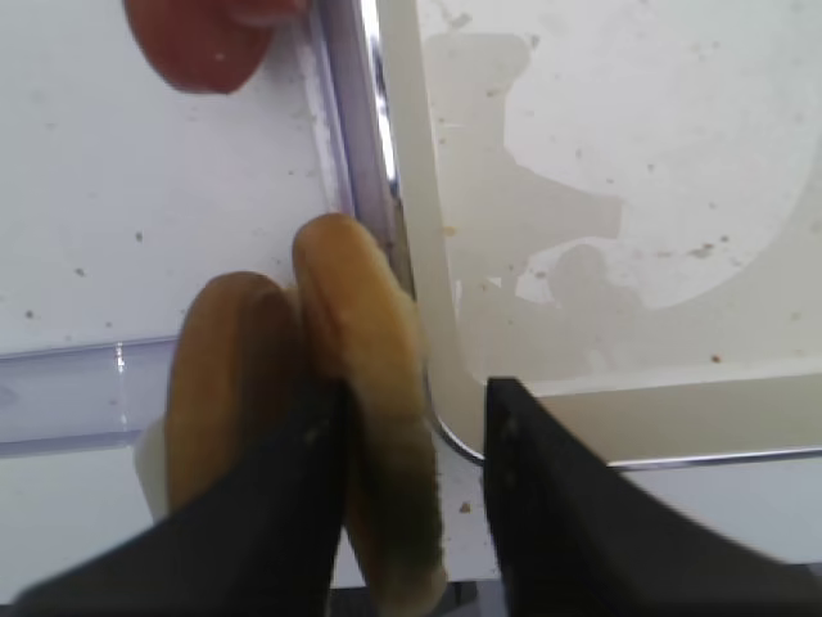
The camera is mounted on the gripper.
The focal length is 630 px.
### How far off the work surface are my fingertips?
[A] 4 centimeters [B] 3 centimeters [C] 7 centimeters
[C] 7 centimeters

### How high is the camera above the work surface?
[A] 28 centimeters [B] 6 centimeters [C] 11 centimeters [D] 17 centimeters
[D] 17 centimeters

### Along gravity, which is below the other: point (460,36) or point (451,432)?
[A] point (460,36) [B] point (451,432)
[A] point (460,36)

